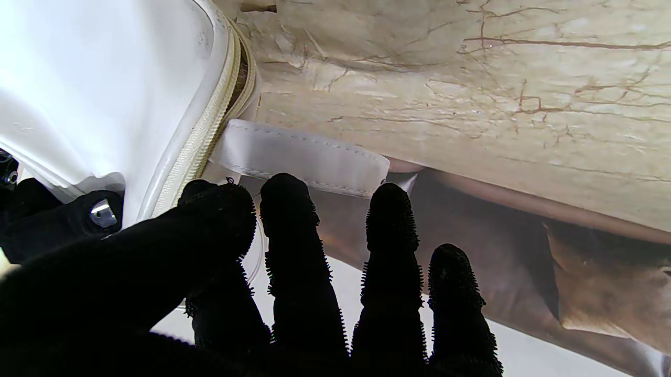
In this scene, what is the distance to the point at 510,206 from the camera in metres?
0.47

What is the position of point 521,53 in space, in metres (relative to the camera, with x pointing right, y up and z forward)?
(0.110, 0.083, 0.161)

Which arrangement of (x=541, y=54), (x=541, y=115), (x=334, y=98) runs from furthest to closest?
(x=334, y=98)
(x=541, y=115)
(x=541, y=54)

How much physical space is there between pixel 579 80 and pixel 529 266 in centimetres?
37.6

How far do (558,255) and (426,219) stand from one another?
0.20 meters

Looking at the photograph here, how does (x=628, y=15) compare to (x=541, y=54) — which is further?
(x=541, y=54)

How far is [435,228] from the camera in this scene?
50.1 centimetres

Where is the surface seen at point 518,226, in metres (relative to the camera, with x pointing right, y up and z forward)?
(0.312, -0.047, 0.466)

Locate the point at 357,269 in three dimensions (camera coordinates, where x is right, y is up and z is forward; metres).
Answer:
(0.054, -0.129, 0.520)

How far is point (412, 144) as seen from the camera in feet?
1.36

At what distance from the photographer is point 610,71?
151 millimetres

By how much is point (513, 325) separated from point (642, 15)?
452 mm

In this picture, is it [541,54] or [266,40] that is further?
[266,40]

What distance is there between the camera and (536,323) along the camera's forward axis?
0.43 meters

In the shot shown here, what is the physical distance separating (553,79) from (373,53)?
0.12m

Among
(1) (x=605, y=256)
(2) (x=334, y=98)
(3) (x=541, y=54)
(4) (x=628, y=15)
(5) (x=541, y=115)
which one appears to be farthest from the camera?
(1) (x=605, y=256)

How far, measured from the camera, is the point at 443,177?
0.52m

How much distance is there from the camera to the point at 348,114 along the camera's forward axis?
1.242 ft

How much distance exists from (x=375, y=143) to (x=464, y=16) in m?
0.34

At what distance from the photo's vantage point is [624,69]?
0.480 ft

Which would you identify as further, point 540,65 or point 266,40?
point 266,40

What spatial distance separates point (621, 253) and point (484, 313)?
21.8 centimetres

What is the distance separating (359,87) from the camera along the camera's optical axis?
0.912 ft
